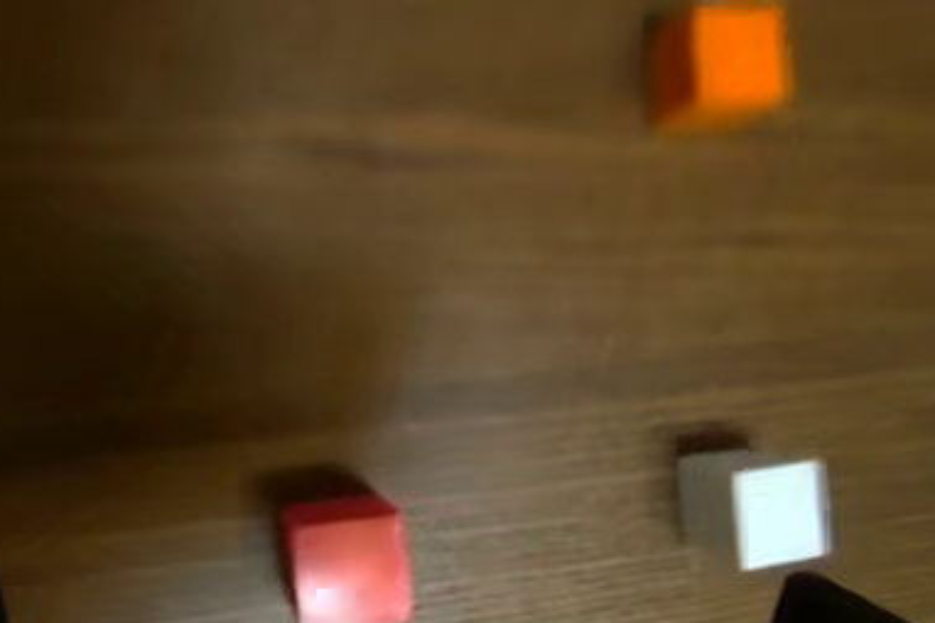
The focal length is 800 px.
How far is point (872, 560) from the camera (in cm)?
24.0
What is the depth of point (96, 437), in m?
0.20
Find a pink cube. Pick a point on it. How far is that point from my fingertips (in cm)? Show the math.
Where the fingertips would meet: at (379, 620), depth ≈ 9.6 cm
Pink cube: at (344, 562), depth ≈ 18.2 cm
Ahead = object depth - fingertip depth = 18.2 - 9.6 = 8.6 cm
Right of the fingertips ≈ -0.8 cm
Down from the fingertips ≈ 1.9 cm
Straight-line distance = sqrt(ahead^2 + right^2 + down^2) = sqrt(8.6^2 + (-0.8)^2 + 1.9^2) = 8.8 cm
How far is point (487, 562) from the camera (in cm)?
21.5
